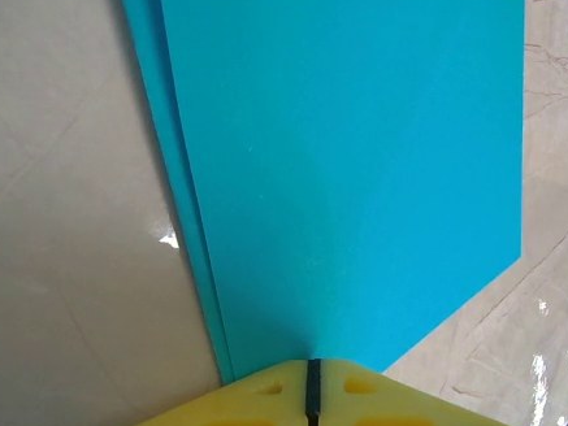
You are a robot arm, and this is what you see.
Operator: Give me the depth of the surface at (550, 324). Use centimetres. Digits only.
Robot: 16.7
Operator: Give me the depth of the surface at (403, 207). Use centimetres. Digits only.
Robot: 10.1
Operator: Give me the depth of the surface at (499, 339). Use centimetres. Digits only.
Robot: 14.4
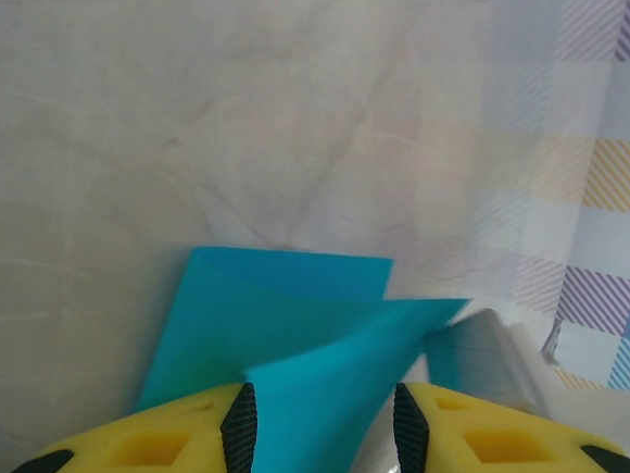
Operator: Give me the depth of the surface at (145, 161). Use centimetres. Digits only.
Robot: 7.4
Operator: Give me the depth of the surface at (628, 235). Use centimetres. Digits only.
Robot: 53.6
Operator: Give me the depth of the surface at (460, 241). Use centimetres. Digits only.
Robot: 20.6
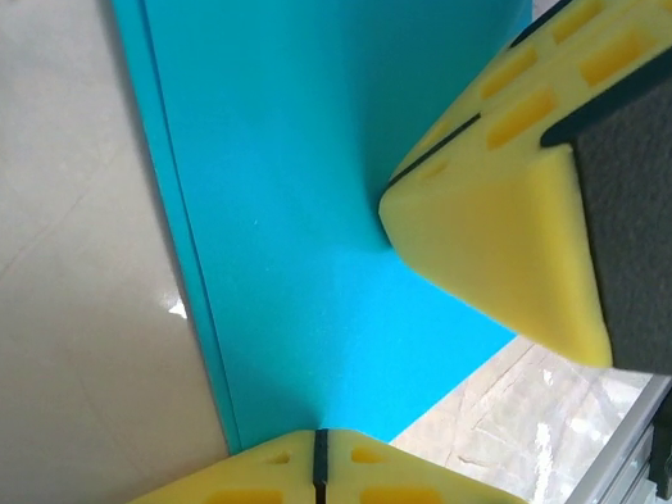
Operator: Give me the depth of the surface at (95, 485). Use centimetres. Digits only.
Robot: 6.5
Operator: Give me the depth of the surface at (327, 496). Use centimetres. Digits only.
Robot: 6.4
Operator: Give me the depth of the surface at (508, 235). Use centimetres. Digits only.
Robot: 6.6
